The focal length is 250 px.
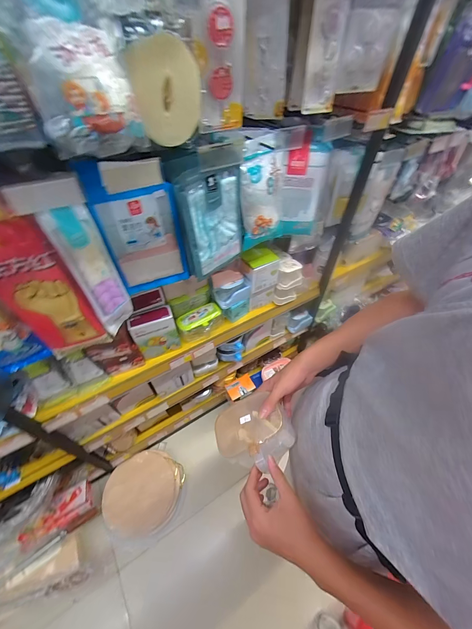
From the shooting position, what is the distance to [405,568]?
10.89 inches

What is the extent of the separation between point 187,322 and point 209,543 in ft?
3.57

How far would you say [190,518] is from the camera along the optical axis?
1208 mm

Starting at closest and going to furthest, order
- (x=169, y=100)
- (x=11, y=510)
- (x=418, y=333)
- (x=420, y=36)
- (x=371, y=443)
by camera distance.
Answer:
(x=418, y=333) → (x=371, y=443) → (x=169, y=100) → (x=420, y=36) → (x=11, y=510)

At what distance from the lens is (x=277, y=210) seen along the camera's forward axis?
2.518 ft

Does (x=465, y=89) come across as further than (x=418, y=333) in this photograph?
Yes

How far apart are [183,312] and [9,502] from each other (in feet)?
3.49

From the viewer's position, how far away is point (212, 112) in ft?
1.60

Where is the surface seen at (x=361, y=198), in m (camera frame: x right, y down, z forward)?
(0.472, -0.434, 0.935)

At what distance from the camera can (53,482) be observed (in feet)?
3.33

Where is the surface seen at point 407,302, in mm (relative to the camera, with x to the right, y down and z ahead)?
(309, -22, 449)

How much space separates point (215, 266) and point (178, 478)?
41.86 inches

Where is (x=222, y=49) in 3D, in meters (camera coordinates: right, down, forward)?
(-0.024, -0.459, 0.431)

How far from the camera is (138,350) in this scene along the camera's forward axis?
2.730 feet

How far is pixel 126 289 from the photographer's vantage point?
0.66 m

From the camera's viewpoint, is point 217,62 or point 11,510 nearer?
point 217,62

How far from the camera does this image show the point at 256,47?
0.53 m

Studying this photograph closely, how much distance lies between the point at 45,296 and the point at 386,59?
3.261ft

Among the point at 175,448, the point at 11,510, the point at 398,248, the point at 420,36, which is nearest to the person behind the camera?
the point at 398,248

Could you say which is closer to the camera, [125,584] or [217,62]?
[217,62]

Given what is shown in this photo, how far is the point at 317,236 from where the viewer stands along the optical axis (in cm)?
103.2

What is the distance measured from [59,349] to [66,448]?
20.68 inches

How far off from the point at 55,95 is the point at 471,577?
24.88 inches
